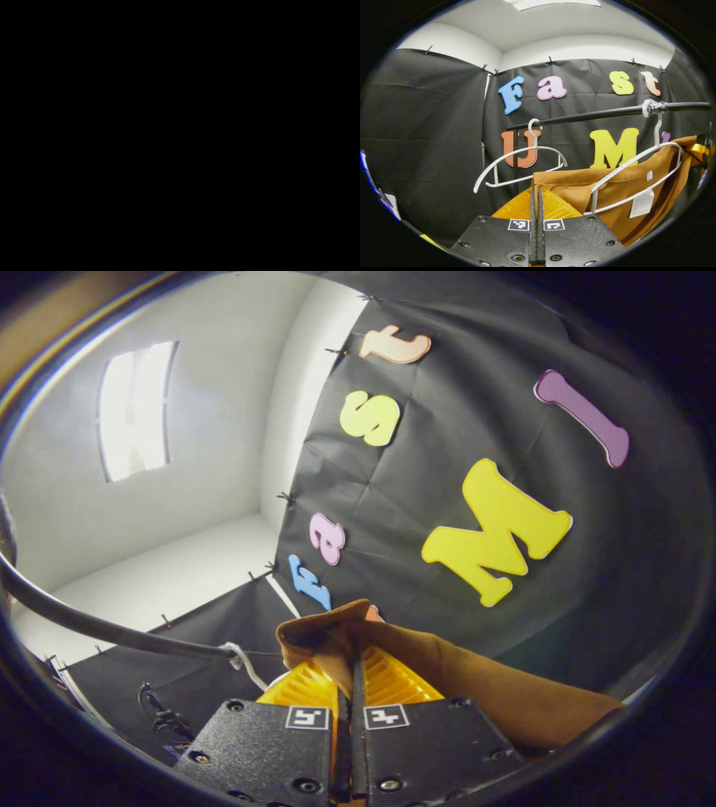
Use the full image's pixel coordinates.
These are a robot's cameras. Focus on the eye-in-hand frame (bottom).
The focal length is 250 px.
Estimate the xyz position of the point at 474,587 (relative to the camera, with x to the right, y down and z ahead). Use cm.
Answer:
(30.3, 14.1, 55.3)

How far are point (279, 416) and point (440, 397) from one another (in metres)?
1.59

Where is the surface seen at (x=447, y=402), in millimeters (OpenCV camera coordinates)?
(239, -403, 492)

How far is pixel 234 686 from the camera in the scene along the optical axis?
906mm

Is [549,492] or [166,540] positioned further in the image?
[166,540]

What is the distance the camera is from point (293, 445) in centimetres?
160.3

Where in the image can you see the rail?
[106, 628]

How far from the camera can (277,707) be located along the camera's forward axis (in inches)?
2.45

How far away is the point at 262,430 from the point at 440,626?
2177mm

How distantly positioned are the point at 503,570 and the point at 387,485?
1.442 ft

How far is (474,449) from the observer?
0.49 metres

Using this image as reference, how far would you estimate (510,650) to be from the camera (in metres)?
0.50

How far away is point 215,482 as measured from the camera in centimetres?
186.6

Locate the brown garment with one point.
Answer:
(465,680)

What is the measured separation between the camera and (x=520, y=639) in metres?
0.48

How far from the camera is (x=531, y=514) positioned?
0.42 metres

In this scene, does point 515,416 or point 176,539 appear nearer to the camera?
point 515,416

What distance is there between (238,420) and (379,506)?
170.7 centimetres

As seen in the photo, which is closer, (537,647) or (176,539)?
(537,647)
